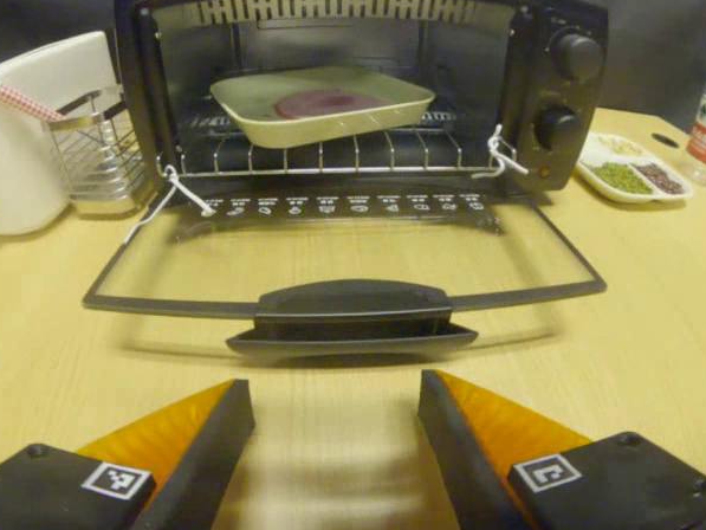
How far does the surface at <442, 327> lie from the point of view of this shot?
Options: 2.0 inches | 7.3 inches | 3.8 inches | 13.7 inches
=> 7.3 inches
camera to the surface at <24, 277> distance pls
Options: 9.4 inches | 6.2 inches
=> 9.4 inches
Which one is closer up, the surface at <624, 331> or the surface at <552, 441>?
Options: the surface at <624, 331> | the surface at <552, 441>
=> the surface at <552, 441>
